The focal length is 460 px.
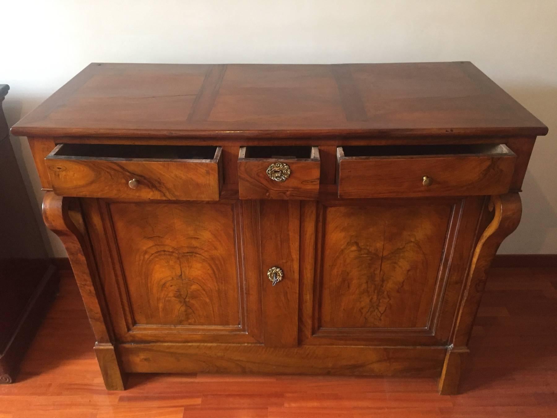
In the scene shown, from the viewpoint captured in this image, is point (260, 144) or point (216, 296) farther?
point (216, 296)

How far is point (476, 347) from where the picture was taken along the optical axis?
1537 mm

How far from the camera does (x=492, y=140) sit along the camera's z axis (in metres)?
1.00

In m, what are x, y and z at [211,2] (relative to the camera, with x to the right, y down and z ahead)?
(-0.20, -0.62, 1.37)

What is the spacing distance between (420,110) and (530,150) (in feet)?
0.84

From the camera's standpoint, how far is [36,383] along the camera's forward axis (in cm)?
142

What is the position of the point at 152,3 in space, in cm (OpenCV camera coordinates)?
(-38, -61, 137)

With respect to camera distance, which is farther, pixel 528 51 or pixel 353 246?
pixel 528 51

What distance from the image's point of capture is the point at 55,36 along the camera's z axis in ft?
4.65

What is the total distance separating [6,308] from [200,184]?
899 millimetres

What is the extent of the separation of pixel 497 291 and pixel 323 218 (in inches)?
40.6

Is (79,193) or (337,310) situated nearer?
(79,193)

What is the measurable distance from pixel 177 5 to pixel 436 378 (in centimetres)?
139

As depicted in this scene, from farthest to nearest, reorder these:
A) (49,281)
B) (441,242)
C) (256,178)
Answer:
(49,281), (441,242), (256,178)

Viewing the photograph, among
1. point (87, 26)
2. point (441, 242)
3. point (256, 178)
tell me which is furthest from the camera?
point (87, 26)

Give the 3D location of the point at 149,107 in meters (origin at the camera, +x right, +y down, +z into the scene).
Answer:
(-0.30, -0.24, 1.08)

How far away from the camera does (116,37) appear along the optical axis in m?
1.42

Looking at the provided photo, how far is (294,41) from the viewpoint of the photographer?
4.68 feet

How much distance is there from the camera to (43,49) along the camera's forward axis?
1.43 meters

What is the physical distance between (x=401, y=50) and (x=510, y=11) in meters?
0.33

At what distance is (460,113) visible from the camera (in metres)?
1.04

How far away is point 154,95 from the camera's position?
1.15 metres

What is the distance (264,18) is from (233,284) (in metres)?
0.80
